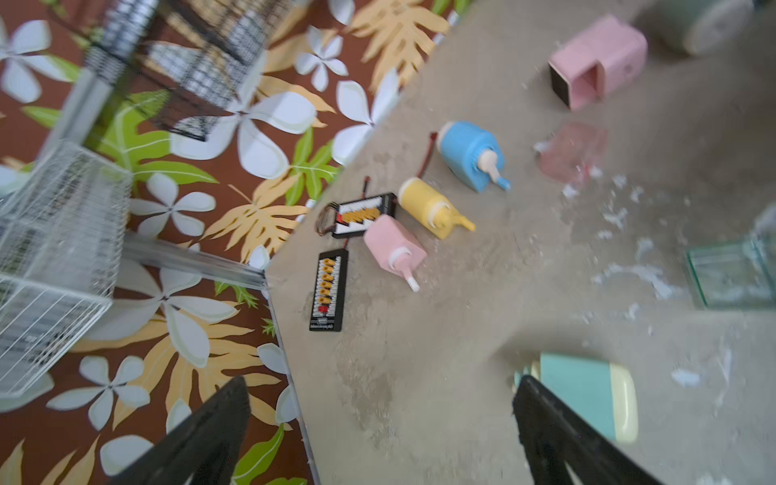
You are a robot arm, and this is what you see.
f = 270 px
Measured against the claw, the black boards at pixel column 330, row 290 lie left.
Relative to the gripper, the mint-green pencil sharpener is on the right.
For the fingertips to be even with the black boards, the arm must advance 35.0 cm.
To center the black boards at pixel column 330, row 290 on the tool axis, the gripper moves 10.2 cm to the left and 22.3 cm down.
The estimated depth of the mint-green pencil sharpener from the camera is 21.7 cm.
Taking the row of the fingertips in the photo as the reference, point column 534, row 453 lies below it.
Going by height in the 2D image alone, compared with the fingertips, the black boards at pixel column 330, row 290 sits higher.
